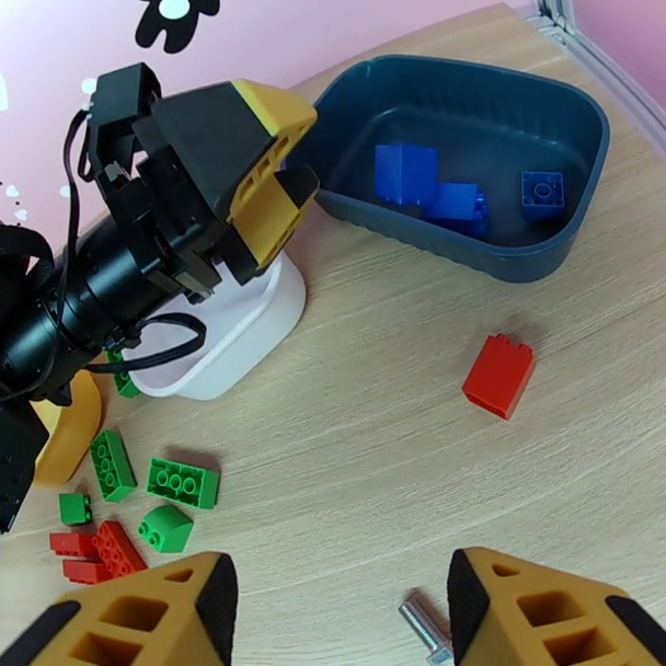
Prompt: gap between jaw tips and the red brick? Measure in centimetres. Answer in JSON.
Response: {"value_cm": 19.8}

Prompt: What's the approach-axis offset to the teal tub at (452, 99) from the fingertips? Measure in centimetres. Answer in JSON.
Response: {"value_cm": 35.4}

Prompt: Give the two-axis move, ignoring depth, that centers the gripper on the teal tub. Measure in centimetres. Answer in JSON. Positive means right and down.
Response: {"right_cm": 10.2, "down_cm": -11.5}

